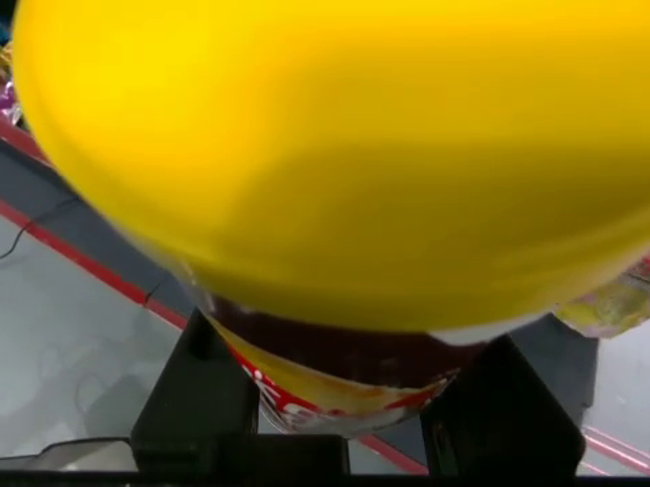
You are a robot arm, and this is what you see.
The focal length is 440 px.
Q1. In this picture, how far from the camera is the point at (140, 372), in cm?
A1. 116.3 cm

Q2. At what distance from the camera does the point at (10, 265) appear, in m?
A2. 1.280 m

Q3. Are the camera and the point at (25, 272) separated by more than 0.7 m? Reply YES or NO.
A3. YES

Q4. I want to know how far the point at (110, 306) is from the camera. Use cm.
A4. 124.1 cm

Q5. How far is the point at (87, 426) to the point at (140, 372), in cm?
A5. 17.5 cm

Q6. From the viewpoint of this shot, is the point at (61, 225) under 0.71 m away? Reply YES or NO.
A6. NO

